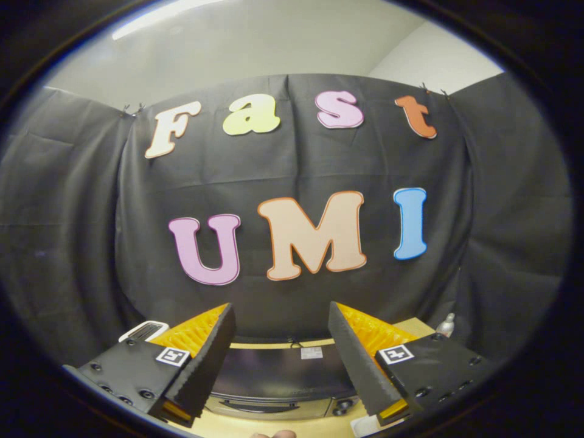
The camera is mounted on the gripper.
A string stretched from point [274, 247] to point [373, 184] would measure 0.425 m.
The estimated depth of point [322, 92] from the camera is 0.678 m.
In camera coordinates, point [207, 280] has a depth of 0.648 m.
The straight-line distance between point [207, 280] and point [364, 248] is 0.578 m.
